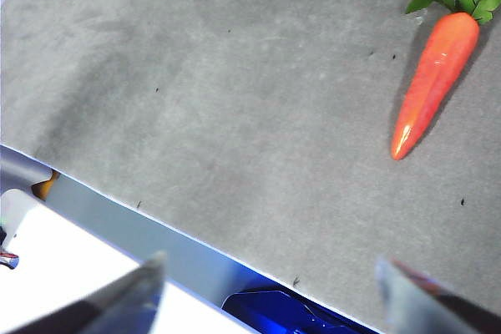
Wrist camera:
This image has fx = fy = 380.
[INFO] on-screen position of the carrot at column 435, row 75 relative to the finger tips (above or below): above
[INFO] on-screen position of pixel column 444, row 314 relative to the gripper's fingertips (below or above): below
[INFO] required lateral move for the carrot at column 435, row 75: right
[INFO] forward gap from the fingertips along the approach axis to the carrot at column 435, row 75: 9.1 in
